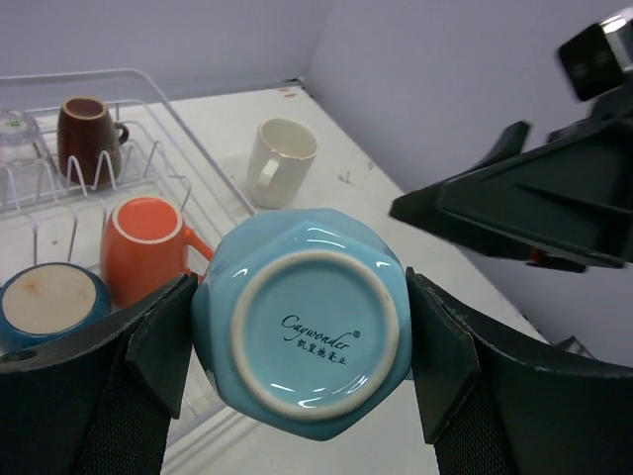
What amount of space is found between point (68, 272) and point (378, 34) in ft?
2.117

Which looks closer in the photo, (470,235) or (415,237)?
(470,235)

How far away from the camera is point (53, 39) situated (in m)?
0.491

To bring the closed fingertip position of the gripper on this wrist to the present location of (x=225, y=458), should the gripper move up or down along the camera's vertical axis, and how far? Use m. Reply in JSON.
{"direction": "down", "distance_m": 0.179}

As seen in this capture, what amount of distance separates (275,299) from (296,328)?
10mm

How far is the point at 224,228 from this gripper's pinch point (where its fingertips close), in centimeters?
39.3

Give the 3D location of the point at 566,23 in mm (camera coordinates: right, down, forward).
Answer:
(323, -288, 506)

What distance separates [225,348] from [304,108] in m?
0.725

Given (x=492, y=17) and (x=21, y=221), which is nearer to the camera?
(x=21, y=221)

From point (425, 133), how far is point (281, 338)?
66.6cm

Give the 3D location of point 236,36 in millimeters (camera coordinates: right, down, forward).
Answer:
(-150, -356, 666)

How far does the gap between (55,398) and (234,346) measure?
0.142ft

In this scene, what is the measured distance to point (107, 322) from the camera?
10.1 cm

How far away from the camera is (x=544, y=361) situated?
0.235 ft

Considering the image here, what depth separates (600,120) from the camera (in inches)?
6.86

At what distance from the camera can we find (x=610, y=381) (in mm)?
45

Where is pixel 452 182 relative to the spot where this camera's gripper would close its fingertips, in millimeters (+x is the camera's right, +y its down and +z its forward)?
(68, -51, 30)

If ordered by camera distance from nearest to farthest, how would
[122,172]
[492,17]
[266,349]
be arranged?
[266,349], [122,172], [492,17]

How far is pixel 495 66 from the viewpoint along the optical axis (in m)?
0.584

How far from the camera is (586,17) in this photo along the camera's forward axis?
49.0 cm

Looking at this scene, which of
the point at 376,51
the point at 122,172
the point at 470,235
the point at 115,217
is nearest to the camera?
the point at 470,235

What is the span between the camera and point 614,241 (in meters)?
0.169

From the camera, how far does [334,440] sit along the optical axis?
1.319 feet

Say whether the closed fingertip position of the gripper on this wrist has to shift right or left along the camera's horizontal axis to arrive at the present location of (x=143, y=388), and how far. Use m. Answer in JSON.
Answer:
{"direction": "left", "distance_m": 0.040}

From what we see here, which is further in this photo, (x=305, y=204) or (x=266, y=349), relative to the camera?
(x=305, y=204)

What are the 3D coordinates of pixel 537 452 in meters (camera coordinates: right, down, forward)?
(0.036, 0.036, 0.064)

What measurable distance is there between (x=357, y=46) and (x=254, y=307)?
2.487 feet
